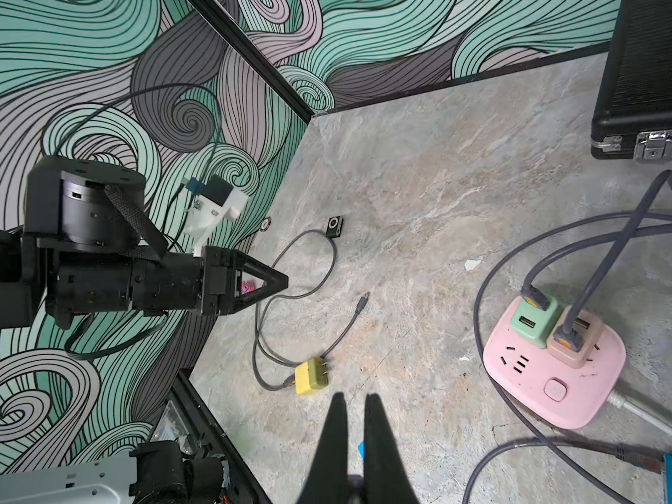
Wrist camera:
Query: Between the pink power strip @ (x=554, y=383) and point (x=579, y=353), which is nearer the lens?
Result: point (x=579, y=353)
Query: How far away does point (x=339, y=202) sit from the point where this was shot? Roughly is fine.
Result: 23in
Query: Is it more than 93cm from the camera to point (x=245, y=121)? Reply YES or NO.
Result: NO
